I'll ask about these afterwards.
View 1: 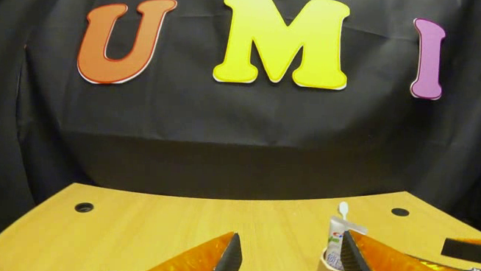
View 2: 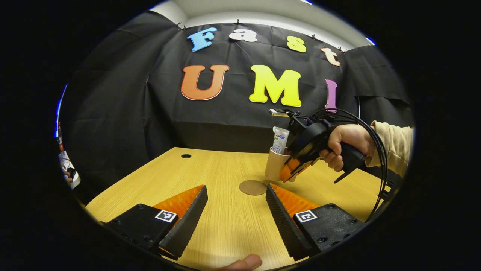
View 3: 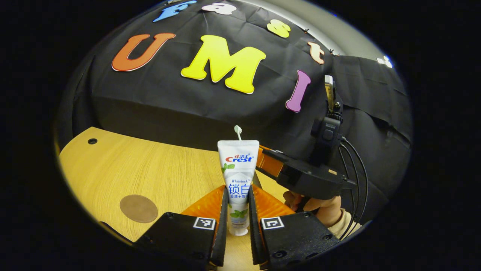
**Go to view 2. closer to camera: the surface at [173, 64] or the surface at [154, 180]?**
The surface at [154, 180]

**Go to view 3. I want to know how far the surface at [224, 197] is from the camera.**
~110 millimetres

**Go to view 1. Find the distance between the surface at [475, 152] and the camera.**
~541 millimetres

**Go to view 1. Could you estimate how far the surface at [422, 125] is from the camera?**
~547 millimetres

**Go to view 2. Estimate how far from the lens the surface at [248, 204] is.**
~254 millimetres

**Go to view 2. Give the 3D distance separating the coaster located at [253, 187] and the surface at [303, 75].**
~815 millimetres

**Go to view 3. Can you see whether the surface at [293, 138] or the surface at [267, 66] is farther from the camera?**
The surface at [293, 138]

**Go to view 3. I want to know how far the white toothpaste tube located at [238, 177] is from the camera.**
~122 millimetres

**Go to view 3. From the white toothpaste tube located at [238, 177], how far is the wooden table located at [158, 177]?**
~281 millimetres

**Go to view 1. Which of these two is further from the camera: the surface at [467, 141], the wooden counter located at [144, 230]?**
The surface at [467, 141]

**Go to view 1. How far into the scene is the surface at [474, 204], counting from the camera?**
~539 millimetres

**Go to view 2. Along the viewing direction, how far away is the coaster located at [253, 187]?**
~341 millimetres

